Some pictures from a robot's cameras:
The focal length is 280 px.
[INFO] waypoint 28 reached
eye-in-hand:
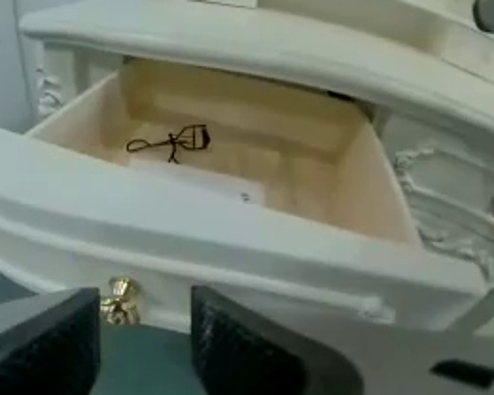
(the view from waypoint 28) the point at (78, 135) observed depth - 25.6 centimetres
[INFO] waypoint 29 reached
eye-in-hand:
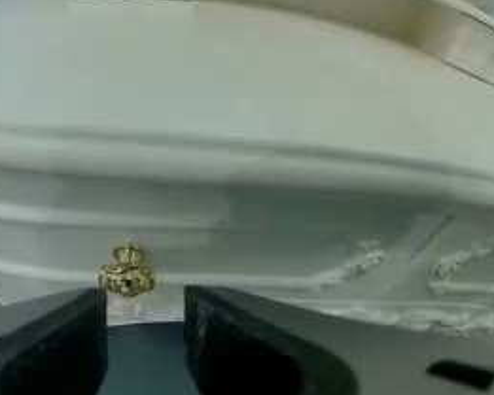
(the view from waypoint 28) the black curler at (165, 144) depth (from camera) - 34.8 centimetres
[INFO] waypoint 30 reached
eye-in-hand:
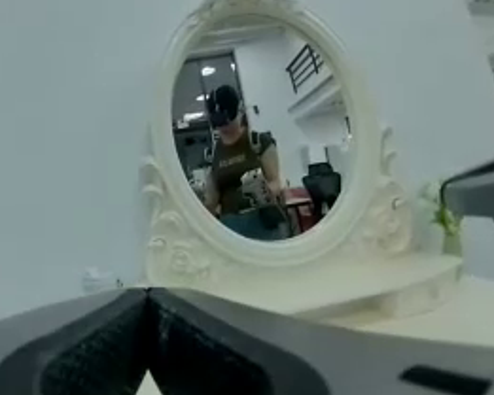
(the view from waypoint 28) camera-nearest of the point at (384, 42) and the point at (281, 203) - the point at (281, 203)
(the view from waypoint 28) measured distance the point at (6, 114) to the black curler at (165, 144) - 87.5 centimetres
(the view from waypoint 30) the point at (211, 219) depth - 64.5 centimetres
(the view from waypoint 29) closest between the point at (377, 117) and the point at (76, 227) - the point at (76, 227)
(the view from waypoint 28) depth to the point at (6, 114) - 74.5 centimetres
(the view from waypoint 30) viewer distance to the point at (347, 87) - 72.6 centimetres
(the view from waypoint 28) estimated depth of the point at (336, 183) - 38.9 centimetres
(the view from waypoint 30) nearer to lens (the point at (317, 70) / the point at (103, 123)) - the point at (103, 123)
